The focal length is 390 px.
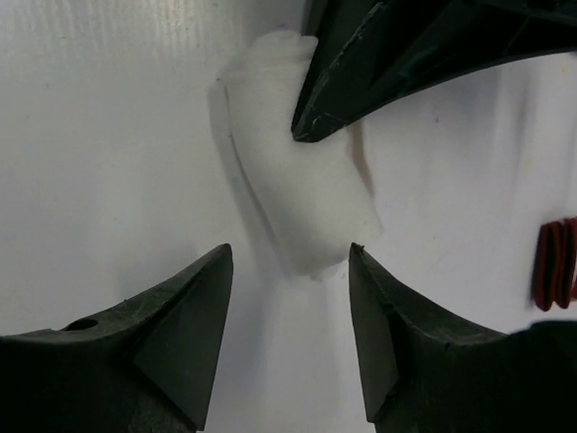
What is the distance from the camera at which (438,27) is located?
0.127 m

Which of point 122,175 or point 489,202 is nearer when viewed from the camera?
point 122,175

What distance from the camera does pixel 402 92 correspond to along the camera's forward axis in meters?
0.154

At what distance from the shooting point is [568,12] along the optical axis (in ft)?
0.372

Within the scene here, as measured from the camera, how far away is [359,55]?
0.133 metres

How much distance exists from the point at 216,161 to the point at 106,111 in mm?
48

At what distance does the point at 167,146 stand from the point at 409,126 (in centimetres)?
13.1

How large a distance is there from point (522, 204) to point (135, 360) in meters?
0.288

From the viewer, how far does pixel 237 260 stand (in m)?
0.192

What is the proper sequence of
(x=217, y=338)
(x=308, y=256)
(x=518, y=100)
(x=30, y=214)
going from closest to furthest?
(x=217, y=338) → (x=30, y=214) → (x=308, y=256) → (x=518, y=100)

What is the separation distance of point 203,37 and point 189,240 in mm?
88

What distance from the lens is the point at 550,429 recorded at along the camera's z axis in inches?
1.30

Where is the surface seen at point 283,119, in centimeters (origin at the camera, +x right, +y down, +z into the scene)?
(-0.2, -4.1, 16.3)

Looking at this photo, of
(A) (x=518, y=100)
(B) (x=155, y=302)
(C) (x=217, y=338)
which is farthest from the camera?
(A) (x=518, y=100)

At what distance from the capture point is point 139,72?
0.508 feet

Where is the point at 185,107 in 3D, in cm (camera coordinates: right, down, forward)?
(-4.4, -4.6, 16.5)

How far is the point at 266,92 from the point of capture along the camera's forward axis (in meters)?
0.159

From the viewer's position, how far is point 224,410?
0.692ft

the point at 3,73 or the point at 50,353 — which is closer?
the point at 50,353

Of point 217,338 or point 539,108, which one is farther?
point 539,108

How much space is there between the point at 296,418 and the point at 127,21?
8.75 inches

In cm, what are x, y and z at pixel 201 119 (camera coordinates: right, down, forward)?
(-3.8, -4.2, 16.9)

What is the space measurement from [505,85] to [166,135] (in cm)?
21.0
